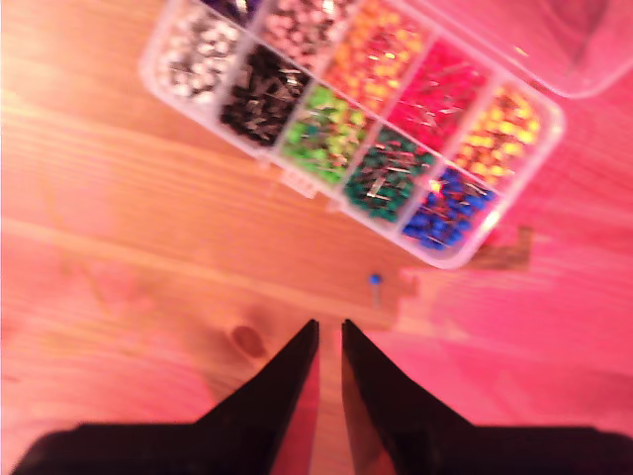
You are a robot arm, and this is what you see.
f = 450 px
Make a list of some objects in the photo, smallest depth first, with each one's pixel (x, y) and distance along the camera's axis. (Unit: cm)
green push pin: [339, 104], 14.9 cm
green push pin: [320, 96], 14.9 cm
green push pin: [335, 116], 15.0 cm
green push pin: [358, 118], 15.1 cm
green push pin: [295, 133], 15.2 cm
clear plastic compartment box: [414, 133], 15.5 cm
green push pin: [320, 155], 15.6 cm
blue push pin: [375, 279], 17.6 cm

